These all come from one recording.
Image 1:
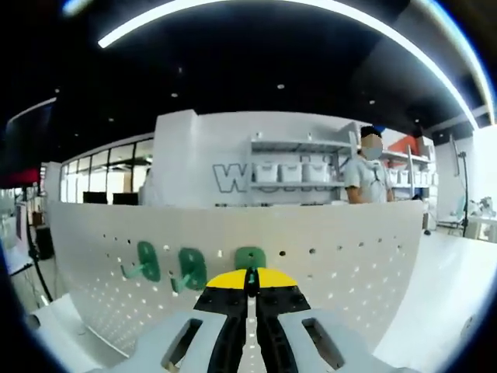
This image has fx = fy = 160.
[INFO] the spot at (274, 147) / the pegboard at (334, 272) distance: 7.5 feet
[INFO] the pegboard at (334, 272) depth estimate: 0.4 feet
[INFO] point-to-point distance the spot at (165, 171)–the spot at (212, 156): 2.7 feet
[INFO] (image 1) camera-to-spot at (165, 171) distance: 7.9 feet
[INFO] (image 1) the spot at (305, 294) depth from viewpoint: 0.4 feet
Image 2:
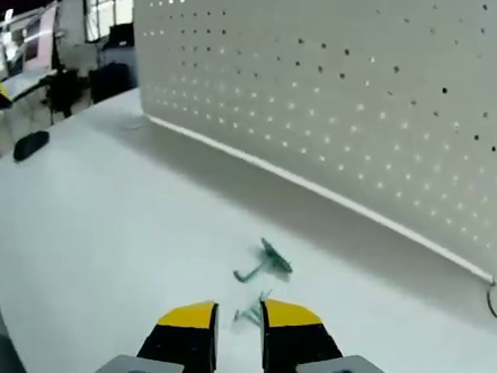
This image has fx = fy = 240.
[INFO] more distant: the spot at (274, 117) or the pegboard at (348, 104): The spot at (274, 117)
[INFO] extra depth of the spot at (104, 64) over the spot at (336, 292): 6.6 feet
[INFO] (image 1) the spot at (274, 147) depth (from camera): 7.4 feet
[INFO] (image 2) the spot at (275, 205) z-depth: 0.9 feet
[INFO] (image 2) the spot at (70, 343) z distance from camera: 0.4 feet
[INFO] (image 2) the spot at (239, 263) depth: 0.7 feet
